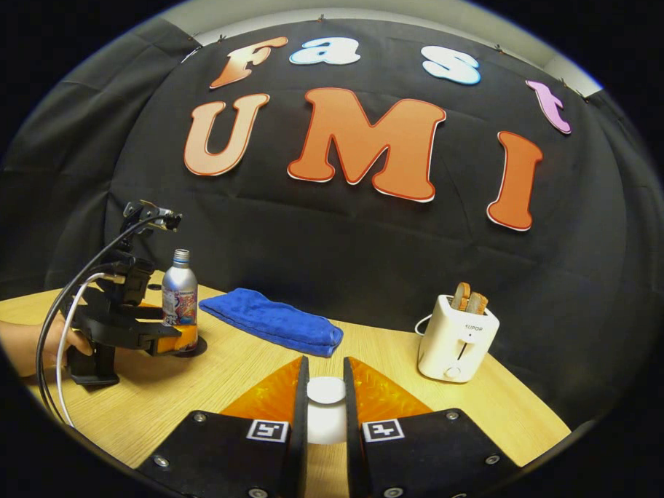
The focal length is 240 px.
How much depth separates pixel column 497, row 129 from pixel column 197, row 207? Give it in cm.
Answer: 21.0 cm
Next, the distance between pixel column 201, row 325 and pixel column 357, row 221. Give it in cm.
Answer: 46.7 cm
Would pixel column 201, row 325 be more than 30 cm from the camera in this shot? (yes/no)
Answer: yes
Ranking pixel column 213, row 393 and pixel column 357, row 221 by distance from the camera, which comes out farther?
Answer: pixel column 357, row 221
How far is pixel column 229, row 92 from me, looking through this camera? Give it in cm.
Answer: 52.6 cm
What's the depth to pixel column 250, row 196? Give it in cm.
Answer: 60.3 cm
